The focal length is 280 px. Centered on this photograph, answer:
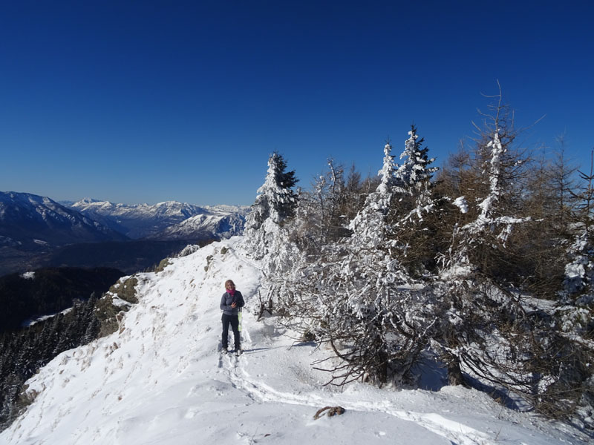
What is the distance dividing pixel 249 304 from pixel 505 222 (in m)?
11.0

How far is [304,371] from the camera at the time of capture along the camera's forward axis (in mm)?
7852

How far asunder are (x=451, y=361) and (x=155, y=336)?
59.1 feet

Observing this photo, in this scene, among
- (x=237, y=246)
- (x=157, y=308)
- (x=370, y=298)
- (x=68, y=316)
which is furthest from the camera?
(x=68, y=316)

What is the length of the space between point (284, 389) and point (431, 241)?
542 cm

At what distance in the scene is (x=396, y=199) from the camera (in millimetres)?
10133

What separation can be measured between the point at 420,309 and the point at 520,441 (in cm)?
274

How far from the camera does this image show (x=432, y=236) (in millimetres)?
8266

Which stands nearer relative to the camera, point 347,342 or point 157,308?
point 347,342

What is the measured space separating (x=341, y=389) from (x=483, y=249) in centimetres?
469

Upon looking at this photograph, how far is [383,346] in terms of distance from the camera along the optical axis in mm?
7012

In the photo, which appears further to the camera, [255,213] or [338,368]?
[255,213]

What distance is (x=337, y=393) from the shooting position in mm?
6574

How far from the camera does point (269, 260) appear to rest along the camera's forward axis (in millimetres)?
16312

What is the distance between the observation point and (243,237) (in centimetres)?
3098

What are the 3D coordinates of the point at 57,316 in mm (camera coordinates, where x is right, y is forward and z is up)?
(-59790, 70438, -23453)

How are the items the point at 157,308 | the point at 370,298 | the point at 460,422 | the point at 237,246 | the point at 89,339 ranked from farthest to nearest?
the point at 89,339 > the point at 237,246 > the point at 157,308 > the point at 370,298 > the point at 460,422

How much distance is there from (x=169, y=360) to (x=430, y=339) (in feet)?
31.3

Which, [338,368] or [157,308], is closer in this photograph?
[338,368]

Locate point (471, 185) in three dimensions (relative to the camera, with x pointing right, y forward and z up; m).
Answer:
(5.08, 8.19, 1.07)

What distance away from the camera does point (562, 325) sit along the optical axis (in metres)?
6.66

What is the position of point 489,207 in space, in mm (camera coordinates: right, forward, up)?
(4213, 6168, 333)

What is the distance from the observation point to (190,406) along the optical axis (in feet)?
19.3
